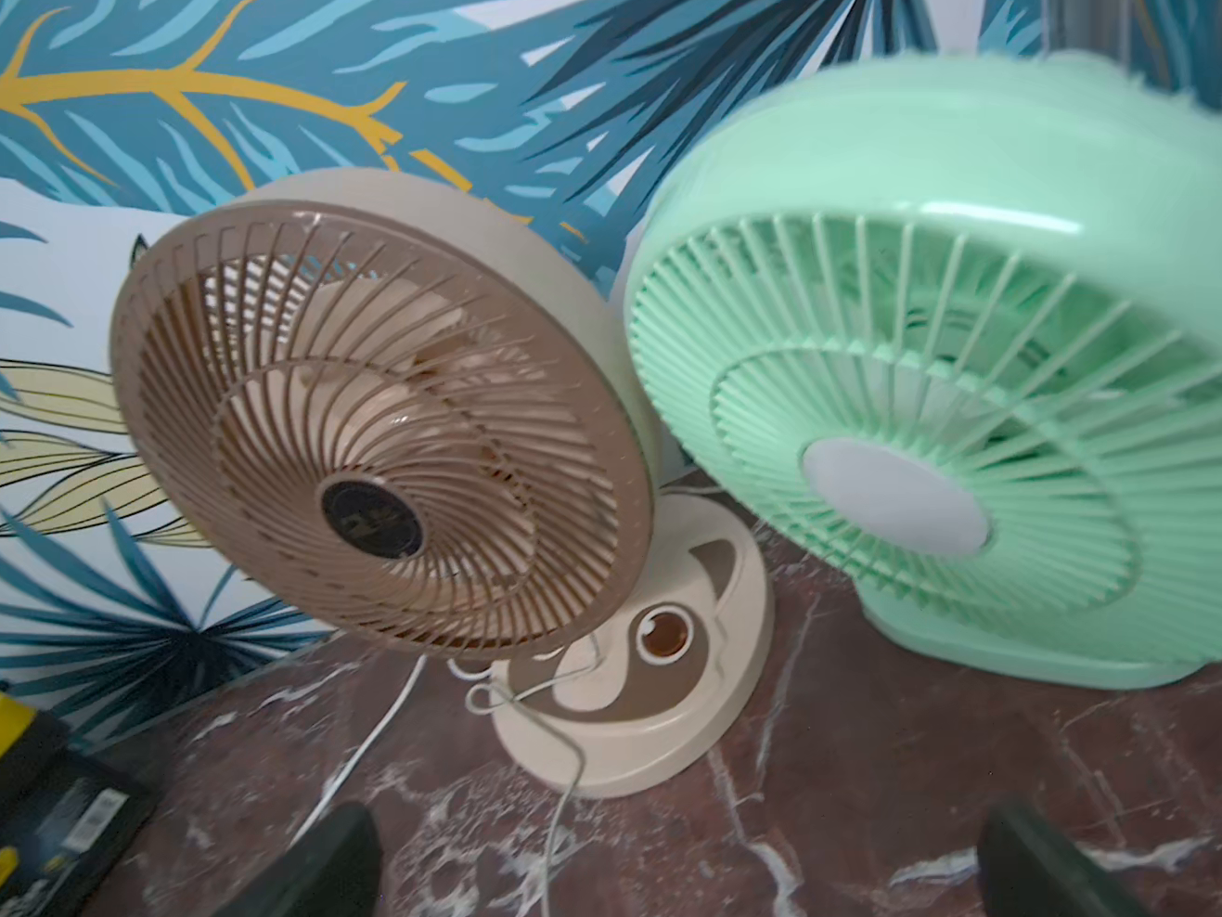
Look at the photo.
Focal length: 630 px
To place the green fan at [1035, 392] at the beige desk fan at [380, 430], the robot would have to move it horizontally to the left in the image.
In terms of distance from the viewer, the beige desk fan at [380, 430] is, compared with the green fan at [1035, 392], farther.
